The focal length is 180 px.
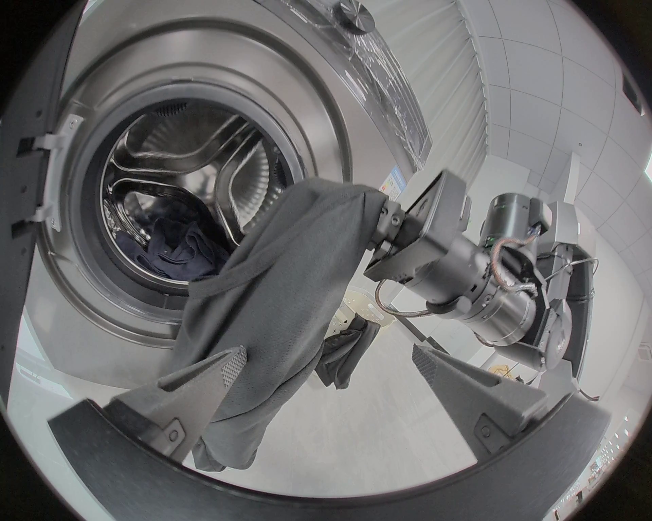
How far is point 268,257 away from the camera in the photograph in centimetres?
11.1

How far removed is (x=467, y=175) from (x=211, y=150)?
8.289 feet

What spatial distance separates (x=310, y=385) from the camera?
1.988 ft

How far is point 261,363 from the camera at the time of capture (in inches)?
3.70

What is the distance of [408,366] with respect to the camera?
1.18 m

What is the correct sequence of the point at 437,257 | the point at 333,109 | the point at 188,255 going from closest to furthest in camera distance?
the point at 437,257 → the point at 333,109 → the point at 188,255

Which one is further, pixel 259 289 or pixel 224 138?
pixel 224 138

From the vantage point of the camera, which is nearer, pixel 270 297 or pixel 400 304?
pixel 270 297

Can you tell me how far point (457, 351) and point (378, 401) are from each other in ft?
6.03

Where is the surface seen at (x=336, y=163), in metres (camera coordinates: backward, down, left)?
(-0.231, -0.137, -0.016)

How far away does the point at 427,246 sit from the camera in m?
0.07

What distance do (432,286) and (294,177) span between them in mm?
195

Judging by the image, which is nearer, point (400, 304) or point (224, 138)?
point (224, 138)

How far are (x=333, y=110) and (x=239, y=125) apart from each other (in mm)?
311

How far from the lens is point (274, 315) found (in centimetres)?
10.0

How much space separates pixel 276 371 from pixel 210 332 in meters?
0.06

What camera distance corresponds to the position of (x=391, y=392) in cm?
80.5

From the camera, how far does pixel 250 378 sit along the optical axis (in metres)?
0.09

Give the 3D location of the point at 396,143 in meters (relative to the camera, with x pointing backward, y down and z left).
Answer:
(-0.250, -0.195, -0.119)

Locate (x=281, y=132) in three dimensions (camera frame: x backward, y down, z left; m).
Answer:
(-0.168, -0.143, 0.049)

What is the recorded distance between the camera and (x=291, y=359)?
98 millimetres

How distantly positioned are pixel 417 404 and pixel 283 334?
1239 millimetres

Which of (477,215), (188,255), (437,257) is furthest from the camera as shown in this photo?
(477,215)
